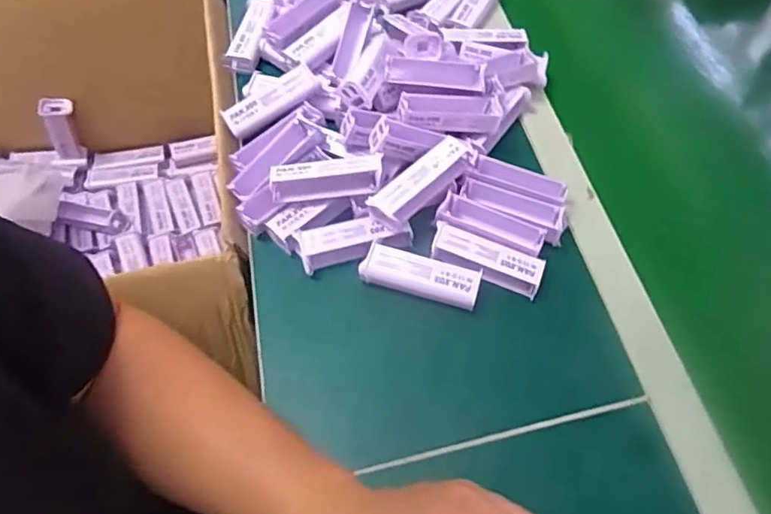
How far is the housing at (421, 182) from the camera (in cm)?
53.4
